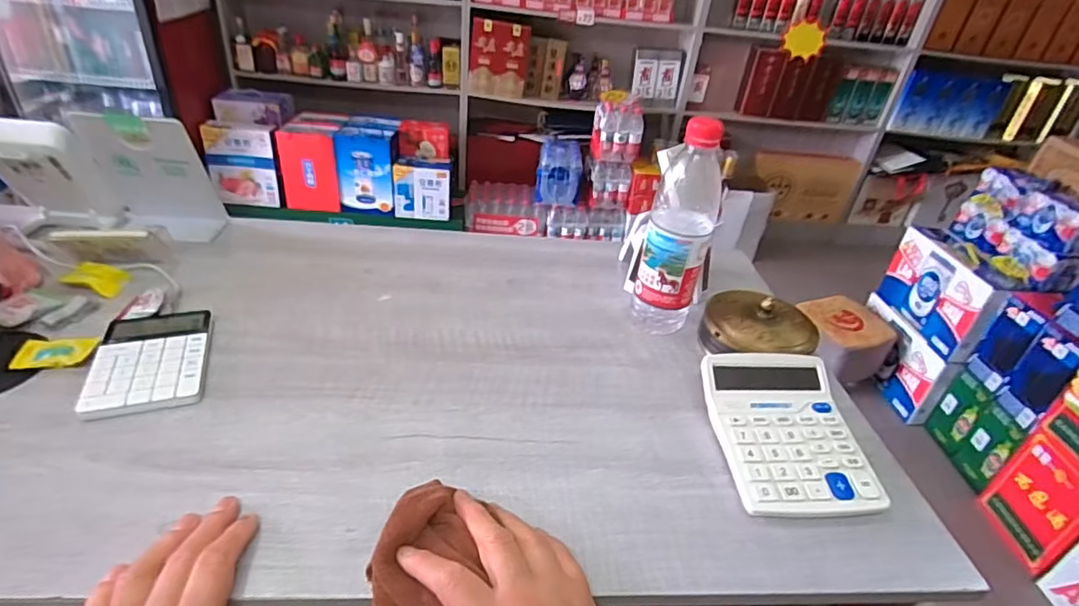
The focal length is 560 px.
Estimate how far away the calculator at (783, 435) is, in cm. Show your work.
Edges: (704, 356), (889, 507)
Actual size ~ 20.1 cm
Apparent size = sqrt((889 - 704)**2 + (507 - 356)**2) = 239 px
Distance = focal length * actual size / apparent size = 560 * 20.1 / 239 = 47.1 cm
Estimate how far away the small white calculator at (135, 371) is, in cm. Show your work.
Edges: (79, 417), (210, 311)
Actual size ~ 14.8 cm
Apparent size = sqrt((210 - 79)**2 + (417 - 311)**2) = 169 px
Distance = focal length * actual size / apparent size = 560 * 14.8 / 169 = 49.0 cm
